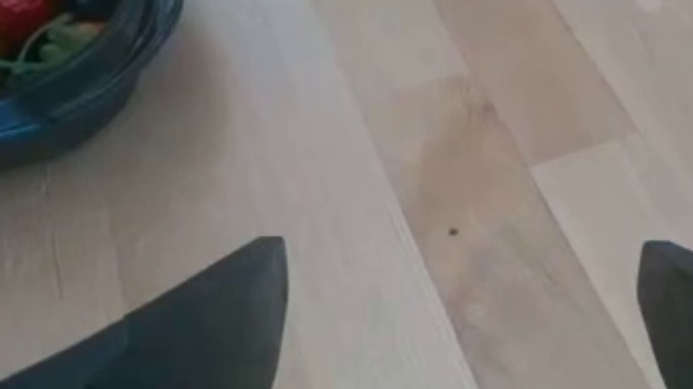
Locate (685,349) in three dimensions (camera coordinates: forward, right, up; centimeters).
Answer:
(8.8, 4.7, -2.1)

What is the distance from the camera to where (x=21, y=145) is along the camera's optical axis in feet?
0.674

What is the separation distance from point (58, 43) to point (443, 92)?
0.140 meters

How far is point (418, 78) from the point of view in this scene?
0.824 ft

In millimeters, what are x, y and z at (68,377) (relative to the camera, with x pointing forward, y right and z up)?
(69, -28, -18)

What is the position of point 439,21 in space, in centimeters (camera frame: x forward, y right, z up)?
(26.6, 3.8, 7.0)

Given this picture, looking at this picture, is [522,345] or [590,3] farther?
[590,3]

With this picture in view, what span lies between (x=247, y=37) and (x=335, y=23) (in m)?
0.035

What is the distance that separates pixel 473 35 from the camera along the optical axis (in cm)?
26.1

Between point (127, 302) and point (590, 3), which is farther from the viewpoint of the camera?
point (590, 3)

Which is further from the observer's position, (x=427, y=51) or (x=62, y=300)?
(x=427, y=51)

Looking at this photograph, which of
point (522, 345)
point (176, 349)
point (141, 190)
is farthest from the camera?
point (141, 190)

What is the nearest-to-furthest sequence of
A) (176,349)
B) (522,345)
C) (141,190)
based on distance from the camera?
(176,349) → (522,345) → (141,190)

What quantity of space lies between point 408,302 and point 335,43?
0.112m

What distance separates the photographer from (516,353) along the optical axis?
19.5 centimetres

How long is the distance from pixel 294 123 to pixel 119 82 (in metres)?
0.063

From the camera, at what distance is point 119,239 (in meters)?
0.223

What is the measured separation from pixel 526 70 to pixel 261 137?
104 mm

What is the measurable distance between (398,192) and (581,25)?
0.359 ft

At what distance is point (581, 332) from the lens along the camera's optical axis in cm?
19.6

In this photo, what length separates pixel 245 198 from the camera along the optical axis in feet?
0.747

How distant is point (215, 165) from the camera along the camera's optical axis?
9.27 inches

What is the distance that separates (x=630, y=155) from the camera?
0.228 meters
